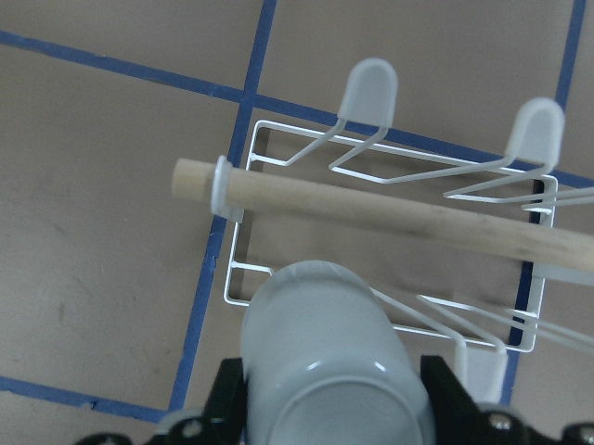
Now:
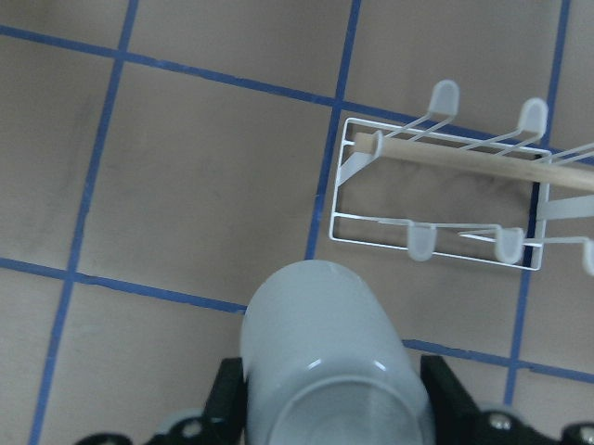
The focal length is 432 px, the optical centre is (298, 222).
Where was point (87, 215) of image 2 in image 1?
out of view
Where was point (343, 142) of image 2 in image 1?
[251, 156]
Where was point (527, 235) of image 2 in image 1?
[517, 302]
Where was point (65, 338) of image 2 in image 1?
out of view
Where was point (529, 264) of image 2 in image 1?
[518, 343]
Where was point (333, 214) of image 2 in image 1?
[231, 264]
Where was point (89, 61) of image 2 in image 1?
out of view
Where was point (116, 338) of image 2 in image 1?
out of view
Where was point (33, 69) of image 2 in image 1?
out of view
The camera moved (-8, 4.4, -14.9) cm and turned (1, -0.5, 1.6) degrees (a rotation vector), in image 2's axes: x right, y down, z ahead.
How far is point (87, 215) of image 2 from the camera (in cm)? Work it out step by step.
In image 1: out of view, so can't triangulate
Depth ≈ 44.7 cm
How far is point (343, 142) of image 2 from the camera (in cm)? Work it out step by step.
In image 1: (251, 156)
Lens distortion: small
Without the rotation = (251, 156) rotated by (-1, 0.5, -1.6) degrees = (253, 165)
Disparity in x = 253 − 343 = -90 px
Pixels from centre = 253 − 298 = -45 px
Depth = (focal length × move right − pixels from centre × move ahead) ÷ disparity = (432 × (-8) − (-45) × (-14.9)) ÷ (-90) = (-3456 − 670.5) ÷ (-90) = -4126.5 ÷ (-90) = 45.9 cm
